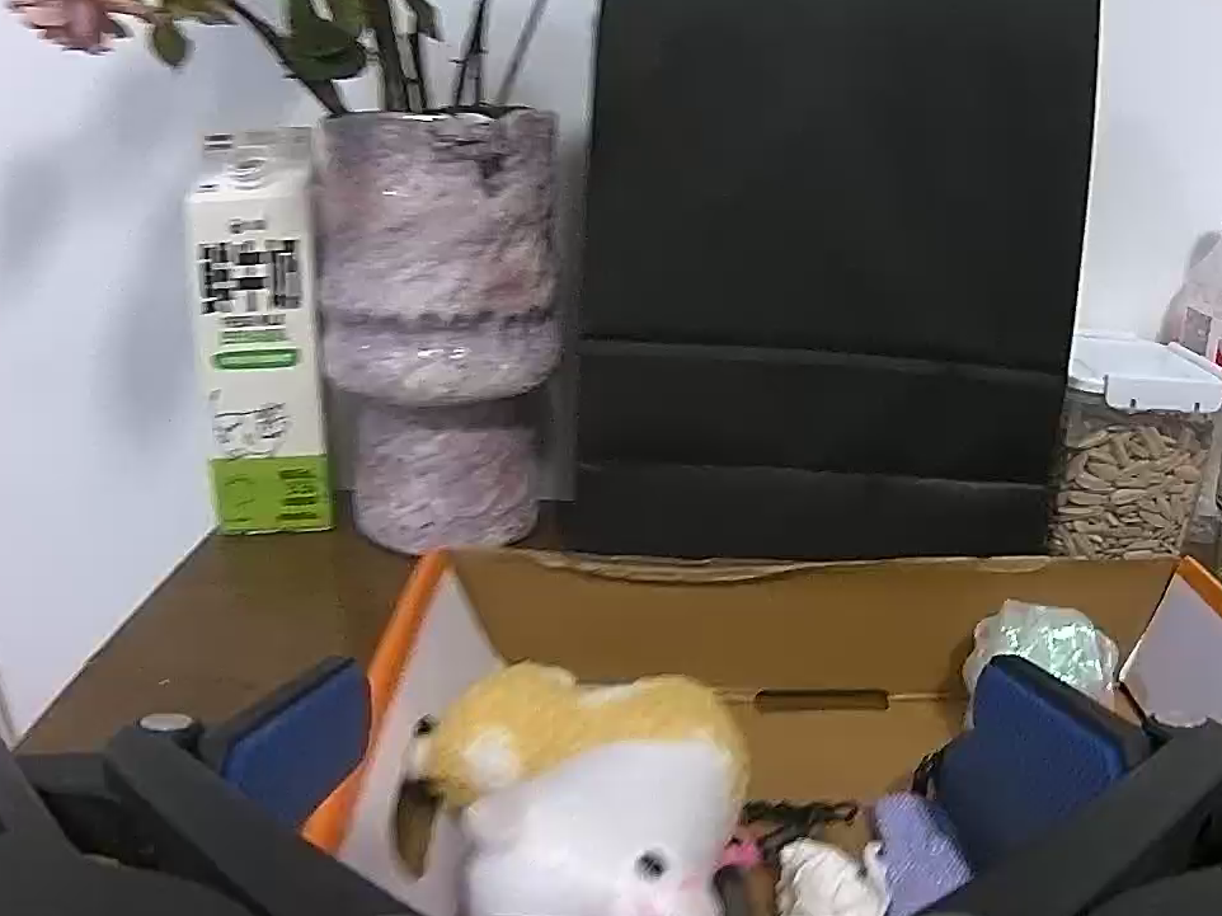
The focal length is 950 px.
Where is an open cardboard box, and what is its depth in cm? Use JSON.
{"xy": [811, 616], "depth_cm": 38.7}
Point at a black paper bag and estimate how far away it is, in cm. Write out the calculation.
Pixel: (830, 254)
Edges: (581, 243), (1078, 289)
Apparent span = sqrt((1078 - 581)^2 + (289 - 243)^2) = 499 px
Physical span ≈ 25.2 cm
Depth = focal length * physical span / apparent span = 950 * 25.2 / 499 = 48.0 cm
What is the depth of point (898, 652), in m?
0.39
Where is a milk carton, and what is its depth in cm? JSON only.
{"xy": [258, 343], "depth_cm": 49.4}
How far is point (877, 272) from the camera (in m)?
0.46
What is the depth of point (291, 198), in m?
0.47
